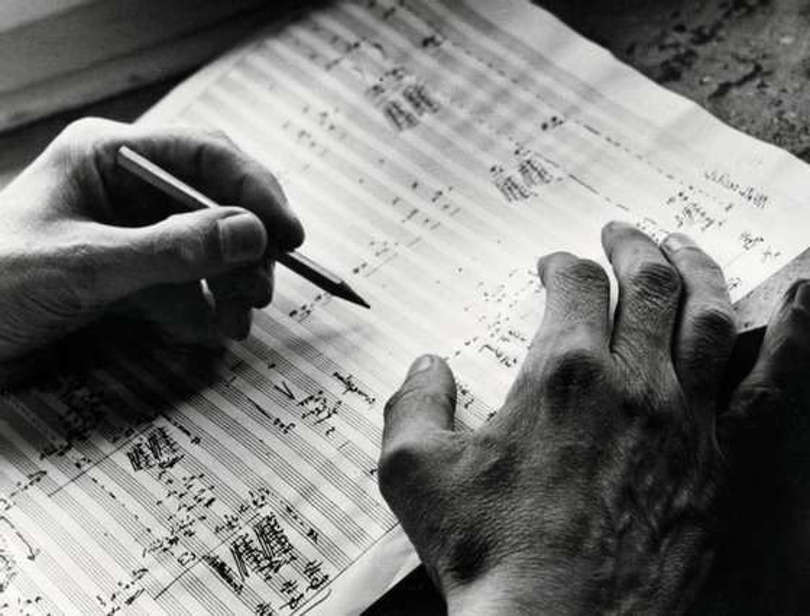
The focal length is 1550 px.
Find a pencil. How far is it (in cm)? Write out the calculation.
Position in the image: (204, 201)
Endpoints: (120, 152), (369, 305)
Apparent span = sqrt((369 - 120)**2 + (305 - 152)**2) = 292 px
Actual span ~ 10.0 cm
Distance from the camera = focal length * actual span / apparent span = 1550 * 10.0 / 292 = 53.1 cm
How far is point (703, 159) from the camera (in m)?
0.558
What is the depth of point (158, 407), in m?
0.525
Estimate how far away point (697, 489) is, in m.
0.472
